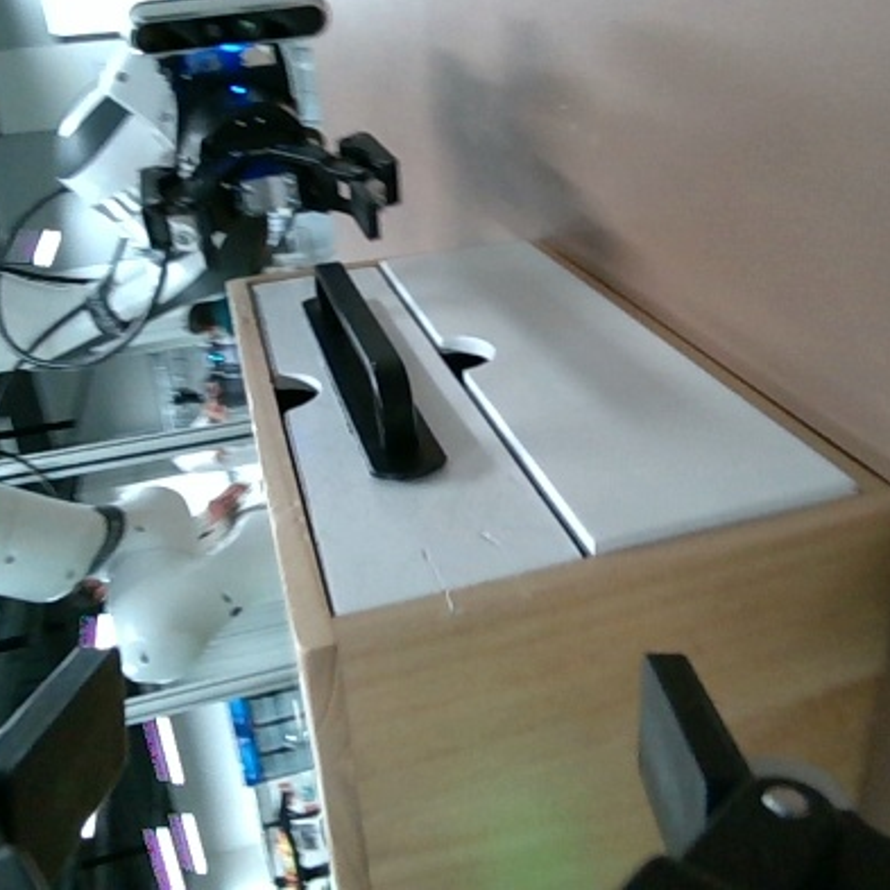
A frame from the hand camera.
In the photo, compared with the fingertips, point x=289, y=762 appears lower.
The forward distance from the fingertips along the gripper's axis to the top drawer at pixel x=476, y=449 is 0.169 m.
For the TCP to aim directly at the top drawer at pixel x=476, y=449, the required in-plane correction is 0.023 m right and 0.003 m up.
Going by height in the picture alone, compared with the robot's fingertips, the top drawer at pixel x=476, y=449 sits higher.
